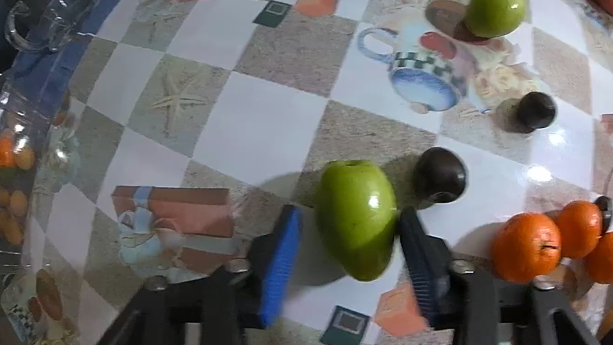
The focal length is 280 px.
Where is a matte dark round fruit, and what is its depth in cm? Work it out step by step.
Position in the image: (440, 175)
Endpoints: (432, 147), (444, 203)
Size in pixels = sqrt((444 - 432)**2 + (203 - 147)**2) = 57 px
Actual size ~ 2.9 cm
Depth = focal length * actual size / size in pixels = 280 * 2.9 / 57 = 14.2 cm
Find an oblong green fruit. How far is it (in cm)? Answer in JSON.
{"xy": [357, 217], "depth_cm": 11.1}
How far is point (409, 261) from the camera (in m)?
0.10
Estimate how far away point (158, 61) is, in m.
0.17
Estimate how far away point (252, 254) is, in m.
0.09
